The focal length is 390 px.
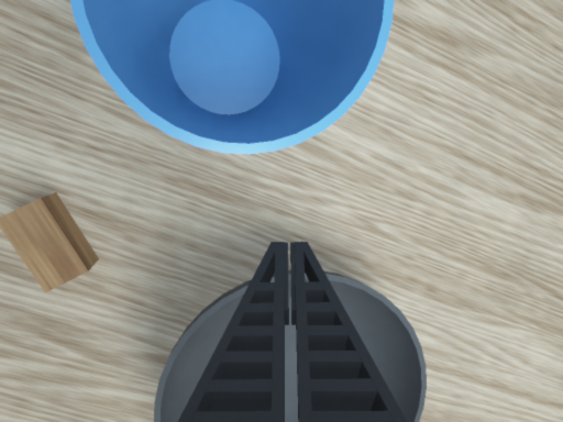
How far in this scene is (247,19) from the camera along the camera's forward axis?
0.198 metres

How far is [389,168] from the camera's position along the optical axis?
23.1 cm

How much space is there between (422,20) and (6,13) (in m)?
0.210

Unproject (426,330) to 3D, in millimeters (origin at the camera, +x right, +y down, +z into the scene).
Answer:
(94, 78, 257)

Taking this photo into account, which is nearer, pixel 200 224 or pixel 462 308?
pixel 200 224

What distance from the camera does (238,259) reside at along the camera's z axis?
0.737 feet

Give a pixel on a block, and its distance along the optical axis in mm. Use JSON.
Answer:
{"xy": [48, 241], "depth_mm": 186}

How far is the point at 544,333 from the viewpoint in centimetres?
27.5

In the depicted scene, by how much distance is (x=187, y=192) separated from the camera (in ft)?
0.697

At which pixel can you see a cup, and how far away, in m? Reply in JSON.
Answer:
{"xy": [236, 64], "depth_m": 0.201}

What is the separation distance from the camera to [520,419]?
0.286m

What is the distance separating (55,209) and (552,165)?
290 millimetres

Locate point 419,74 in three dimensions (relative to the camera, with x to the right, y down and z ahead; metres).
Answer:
(0.079, -0.078, 0.224)

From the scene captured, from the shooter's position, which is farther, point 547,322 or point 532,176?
point 547,322

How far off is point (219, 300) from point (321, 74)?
4.28 inches

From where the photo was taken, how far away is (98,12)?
10.9cm

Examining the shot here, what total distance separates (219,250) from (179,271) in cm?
2.5

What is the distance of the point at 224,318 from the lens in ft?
0.712

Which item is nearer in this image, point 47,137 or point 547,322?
point 47,137
